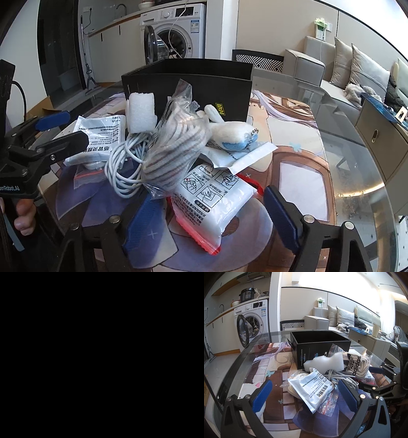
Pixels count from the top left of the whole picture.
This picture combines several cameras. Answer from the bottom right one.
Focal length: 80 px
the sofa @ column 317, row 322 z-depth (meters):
0.94
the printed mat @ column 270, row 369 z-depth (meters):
0.21
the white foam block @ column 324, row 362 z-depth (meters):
0.17
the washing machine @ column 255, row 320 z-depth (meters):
0.89
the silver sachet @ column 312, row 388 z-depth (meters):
0.13
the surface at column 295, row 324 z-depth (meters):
1.58
